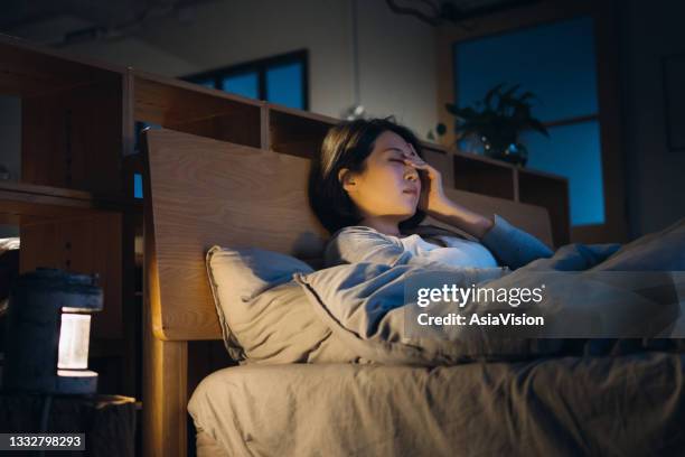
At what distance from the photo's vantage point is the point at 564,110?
4539 mm

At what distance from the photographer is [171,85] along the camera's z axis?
199cm

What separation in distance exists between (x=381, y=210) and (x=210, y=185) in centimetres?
45

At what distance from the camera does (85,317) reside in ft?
4.71

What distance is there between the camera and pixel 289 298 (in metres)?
1.51

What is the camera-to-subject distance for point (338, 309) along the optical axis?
1329 mm

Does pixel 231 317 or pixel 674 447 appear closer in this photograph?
pixel 674 447

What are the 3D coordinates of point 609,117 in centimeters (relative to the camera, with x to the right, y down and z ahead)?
(140, -58, 427)

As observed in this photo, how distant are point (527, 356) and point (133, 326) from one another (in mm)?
1035

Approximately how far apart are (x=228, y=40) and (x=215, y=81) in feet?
1.28

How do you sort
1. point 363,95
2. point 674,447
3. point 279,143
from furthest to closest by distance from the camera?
point 363,95, point 279,143, point 674,447

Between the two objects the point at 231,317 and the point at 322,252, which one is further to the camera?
the point at 322,252

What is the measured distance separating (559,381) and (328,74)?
451 cm

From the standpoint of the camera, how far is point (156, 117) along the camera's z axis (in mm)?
2213

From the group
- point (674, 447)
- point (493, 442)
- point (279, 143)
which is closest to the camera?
point (674, 447)

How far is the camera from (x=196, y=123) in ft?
7.55

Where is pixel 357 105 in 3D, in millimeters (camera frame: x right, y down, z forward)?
(95, -768, 5098)

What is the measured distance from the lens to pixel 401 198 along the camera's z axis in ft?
6.56

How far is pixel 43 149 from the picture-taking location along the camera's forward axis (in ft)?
6.71

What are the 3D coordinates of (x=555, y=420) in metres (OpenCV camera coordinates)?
(0.27, 0.24, 1.04)

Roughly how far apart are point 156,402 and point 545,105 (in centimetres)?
354

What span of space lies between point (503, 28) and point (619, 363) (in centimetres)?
393

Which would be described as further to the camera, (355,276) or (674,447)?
(355,276)
